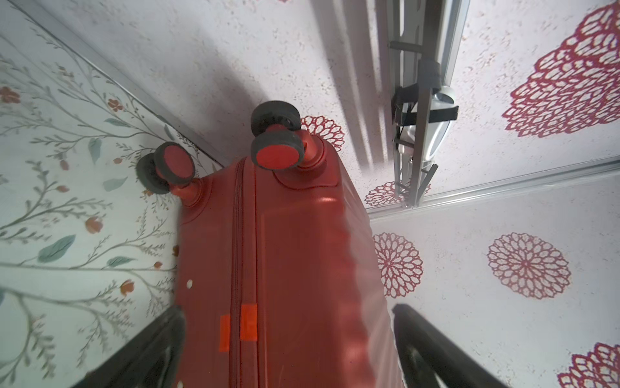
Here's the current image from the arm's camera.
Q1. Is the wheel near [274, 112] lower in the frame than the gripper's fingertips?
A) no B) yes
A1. A

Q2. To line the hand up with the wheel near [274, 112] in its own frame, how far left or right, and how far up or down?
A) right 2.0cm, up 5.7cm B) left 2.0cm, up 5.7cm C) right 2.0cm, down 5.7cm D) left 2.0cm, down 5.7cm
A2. B

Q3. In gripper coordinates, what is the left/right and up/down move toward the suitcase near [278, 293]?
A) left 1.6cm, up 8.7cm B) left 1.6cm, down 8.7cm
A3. B

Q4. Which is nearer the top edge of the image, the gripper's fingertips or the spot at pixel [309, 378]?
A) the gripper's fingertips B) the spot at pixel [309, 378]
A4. A

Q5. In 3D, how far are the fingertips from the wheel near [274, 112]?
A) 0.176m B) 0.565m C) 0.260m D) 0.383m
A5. A

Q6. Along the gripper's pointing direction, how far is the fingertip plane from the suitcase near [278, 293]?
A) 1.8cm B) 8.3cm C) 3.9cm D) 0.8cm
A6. B

